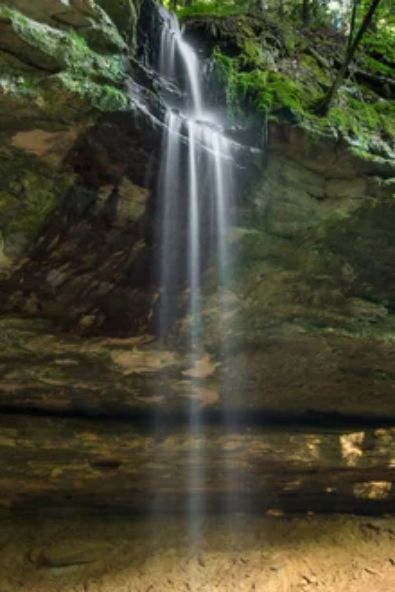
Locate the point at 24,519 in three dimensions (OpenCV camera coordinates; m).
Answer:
(-2.65, 3.45, 9.70)

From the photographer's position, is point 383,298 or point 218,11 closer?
point 383,298

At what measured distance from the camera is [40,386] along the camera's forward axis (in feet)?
27.5

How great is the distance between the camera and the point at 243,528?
9.97 metres

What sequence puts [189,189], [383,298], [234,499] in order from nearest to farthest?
[189,189] → [383,298] → [234,499]

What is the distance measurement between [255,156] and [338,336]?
268 centimetres

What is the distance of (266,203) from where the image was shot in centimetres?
744

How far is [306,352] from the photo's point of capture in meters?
8.57

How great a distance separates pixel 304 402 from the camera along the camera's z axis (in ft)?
30.8

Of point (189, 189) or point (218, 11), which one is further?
point (218, 11)

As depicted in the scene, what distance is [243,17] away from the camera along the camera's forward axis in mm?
9578

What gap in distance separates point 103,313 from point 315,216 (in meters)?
2.77

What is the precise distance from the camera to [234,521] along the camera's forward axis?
395 inches

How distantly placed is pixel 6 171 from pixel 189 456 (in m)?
4.84

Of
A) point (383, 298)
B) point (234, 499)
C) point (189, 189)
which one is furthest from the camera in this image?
point (234, 499)

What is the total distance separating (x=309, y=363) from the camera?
8.72 m

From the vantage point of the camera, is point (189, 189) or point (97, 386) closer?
point (189, 189)

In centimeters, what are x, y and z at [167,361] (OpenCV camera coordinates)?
(-38, 87, 825)

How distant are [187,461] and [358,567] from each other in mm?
3204

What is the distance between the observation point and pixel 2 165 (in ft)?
21.0

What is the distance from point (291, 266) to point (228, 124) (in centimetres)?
183

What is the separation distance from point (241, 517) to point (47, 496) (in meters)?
3.09

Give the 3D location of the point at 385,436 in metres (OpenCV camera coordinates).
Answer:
(2.93, 2.20, 9.51)
